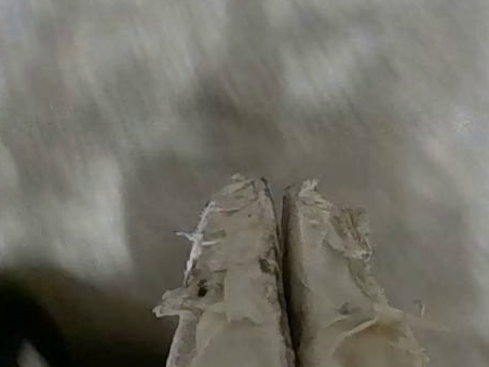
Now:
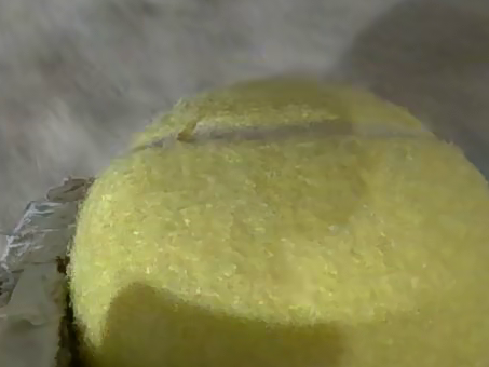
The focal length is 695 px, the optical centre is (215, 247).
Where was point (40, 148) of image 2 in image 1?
out of view
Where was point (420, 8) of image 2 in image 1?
out of view
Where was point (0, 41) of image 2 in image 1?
out of view
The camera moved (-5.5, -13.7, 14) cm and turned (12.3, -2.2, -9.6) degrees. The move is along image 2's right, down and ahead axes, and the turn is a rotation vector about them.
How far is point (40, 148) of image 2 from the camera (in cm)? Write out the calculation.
Same point in image 1: out of view, so can't triangulate
Depth ~ 19.0 cm
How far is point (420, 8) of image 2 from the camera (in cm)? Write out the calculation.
Same point in image 1: out of view, so can't triangulate
Depth ~ 14.5 cm
